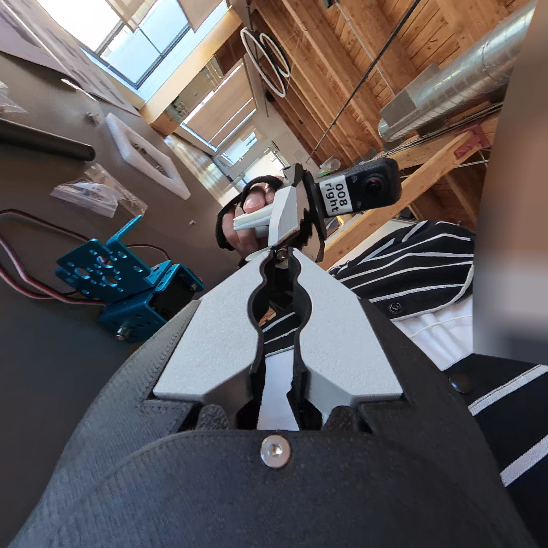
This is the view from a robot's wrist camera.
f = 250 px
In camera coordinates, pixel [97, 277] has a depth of 14.4 cm.
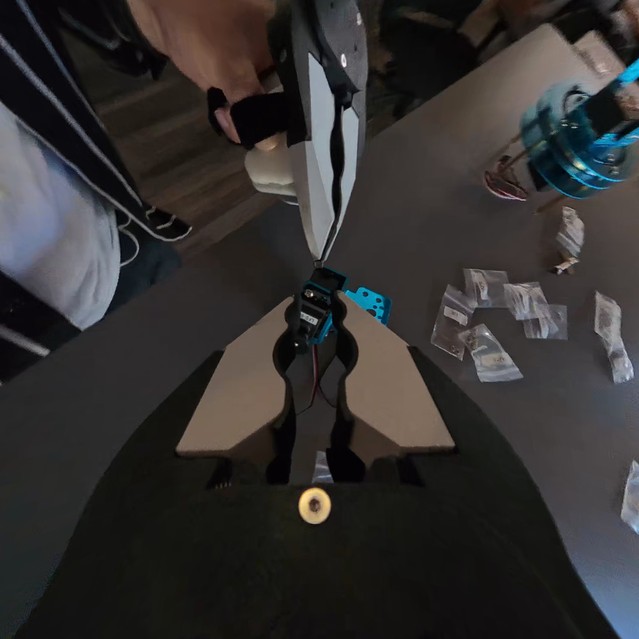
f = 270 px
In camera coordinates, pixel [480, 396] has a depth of 25.7 cm.
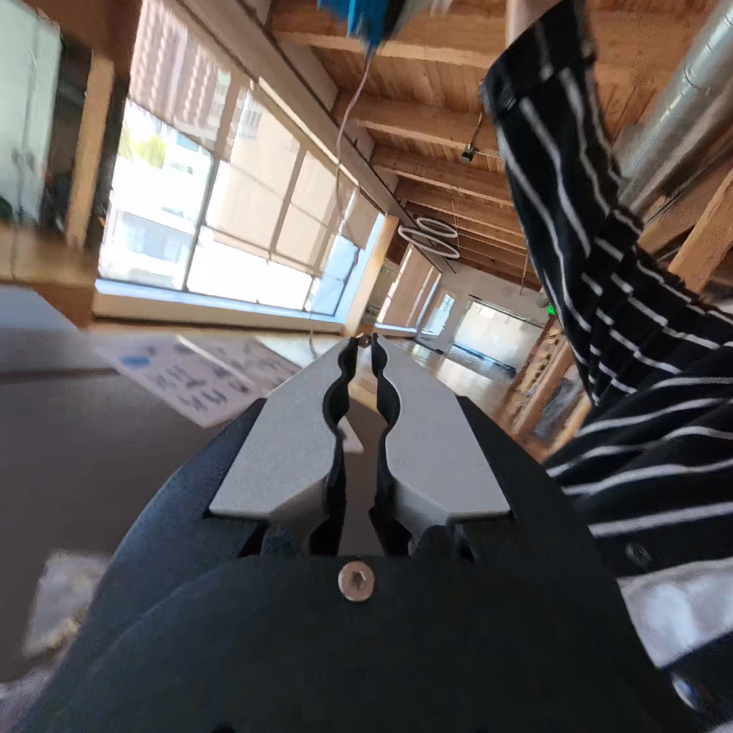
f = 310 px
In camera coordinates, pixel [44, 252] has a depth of 221.3 cm.
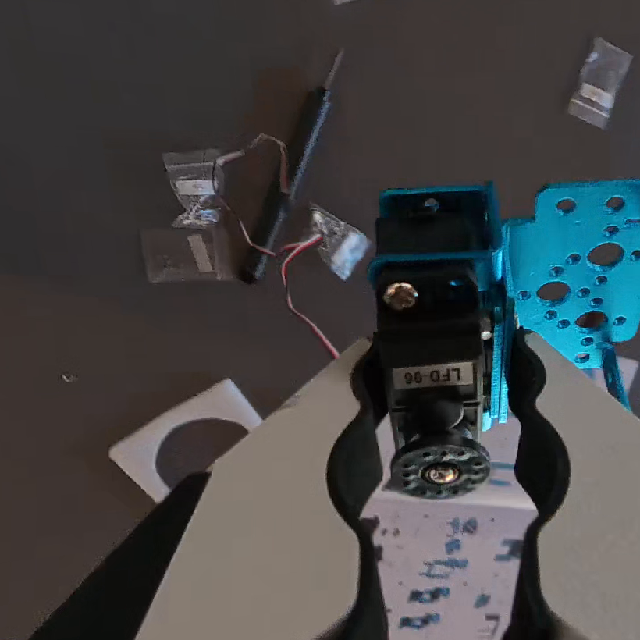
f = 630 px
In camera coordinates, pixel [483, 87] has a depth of 52.7 cm.
